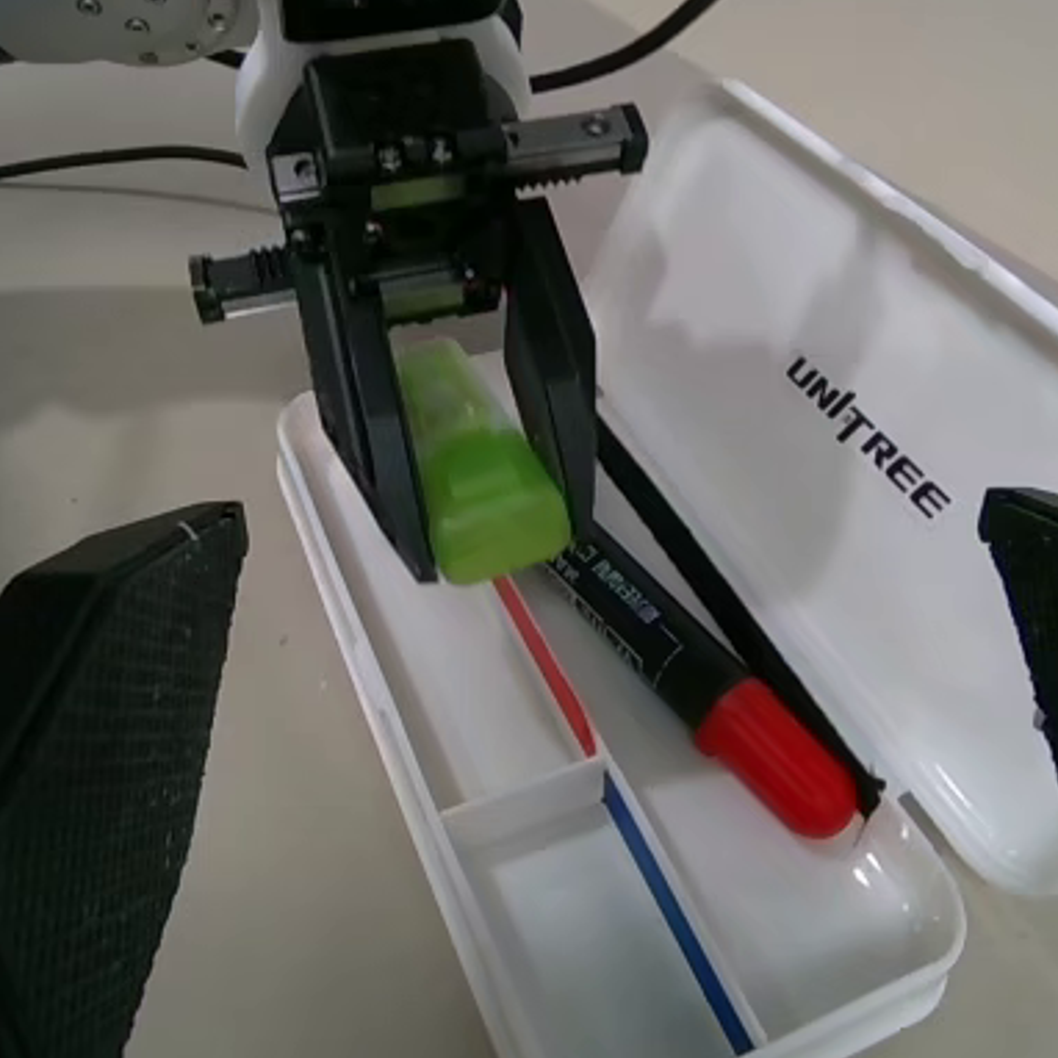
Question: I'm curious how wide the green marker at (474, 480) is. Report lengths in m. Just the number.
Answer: 0.021

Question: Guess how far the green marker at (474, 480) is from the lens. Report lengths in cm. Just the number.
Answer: 19.5

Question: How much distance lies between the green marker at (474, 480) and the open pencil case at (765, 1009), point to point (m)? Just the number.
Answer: 0.109

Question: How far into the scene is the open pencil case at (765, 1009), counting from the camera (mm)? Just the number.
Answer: 197

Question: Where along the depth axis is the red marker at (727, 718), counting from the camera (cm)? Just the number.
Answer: 22.4

